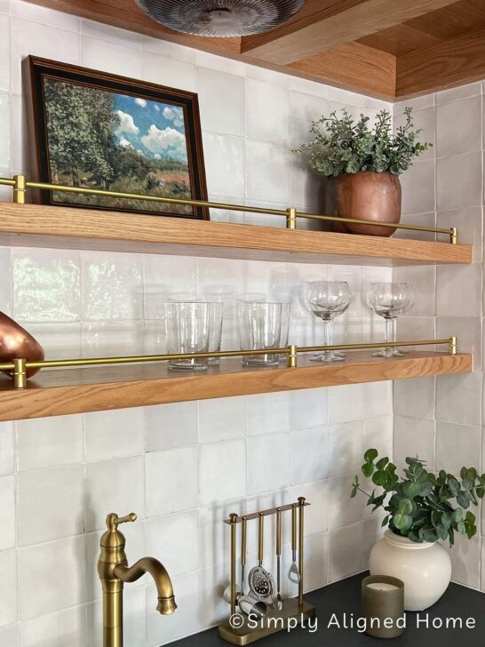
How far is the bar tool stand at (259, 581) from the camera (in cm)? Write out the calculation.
Edges: (302, 497), (237, 646)
Physical size across the view: about 33.4 cm
Size in pixels = sqrt((302 - 237)^2 + (646 - 497)^2) = 163 px
Focal length: about 700 px
Distance = focal length * physical size / size in pixels = 700 * 33.4 / 163 = 143.4 cm
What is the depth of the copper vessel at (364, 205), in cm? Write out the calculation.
Edges: (336, 203), (401, 203)
Physical size across the view: about 13.9 cm
Size in pixels = 401 - 336 = 65 px
Distance = focal length * physical size / size in pixels = 700 * 13.9 / 65 = 149.7 cm
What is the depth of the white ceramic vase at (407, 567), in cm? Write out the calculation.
Edges: (369, 570), (451, 570)
Physical size across the view: about 17.7 cm
Size in pixels = 451 - 369 = 82 px
Distance = focal length * physical size / size in pixels = 700 * 17.7 / 82 = 151.1 cm
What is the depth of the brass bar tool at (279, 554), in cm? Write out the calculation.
Edges: (278, 510), (279, 610)
Physical size across the view: about 21.1 cm
Size in pixels = sqrt((279 - 278)^2 + (610 - 510)^2) = 100 px
Distance = focal length * physical size / size in pixels = 700 * 21.1 / 100 = 147.7 cm
